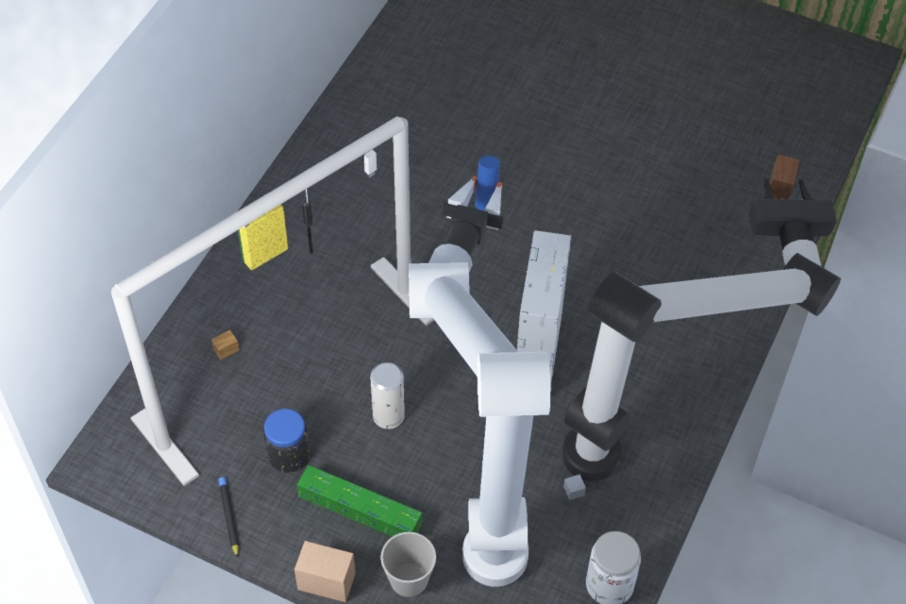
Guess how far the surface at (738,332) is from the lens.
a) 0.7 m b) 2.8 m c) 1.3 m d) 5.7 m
b) 2.8 m
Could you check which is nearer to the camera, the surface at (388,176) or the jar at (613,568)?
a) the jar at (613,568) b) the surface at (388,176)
a) the jar at (613,568)
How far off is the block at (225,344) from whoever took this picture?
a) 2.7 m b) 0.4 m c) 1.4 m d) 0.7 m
a) 2.7 m
